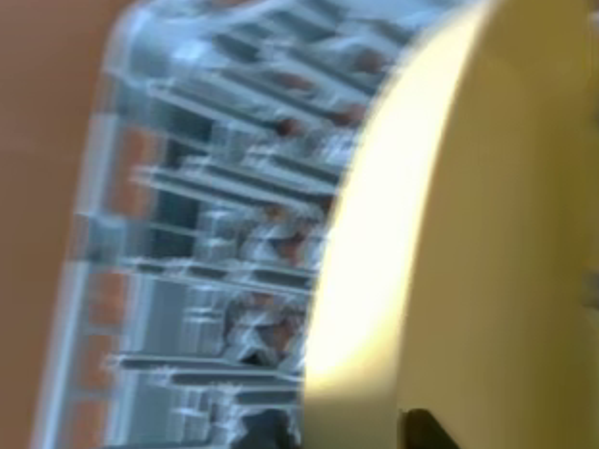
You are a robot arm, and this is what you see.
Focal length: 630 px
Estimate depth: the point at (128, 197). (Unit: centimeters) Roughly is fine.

~42 centimeters

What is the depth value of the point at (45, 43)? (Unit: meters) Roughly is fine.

~0.63 meters

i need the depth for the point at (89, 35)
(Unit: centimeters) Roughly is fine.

~66 centimeters

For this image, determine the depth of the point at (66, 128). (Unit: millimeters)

~638 millimeters

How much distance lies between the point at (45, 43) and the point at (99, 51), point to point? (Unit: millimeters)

~54 millimeters

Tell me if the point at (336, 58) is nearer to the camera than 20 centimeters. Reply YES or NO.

NO

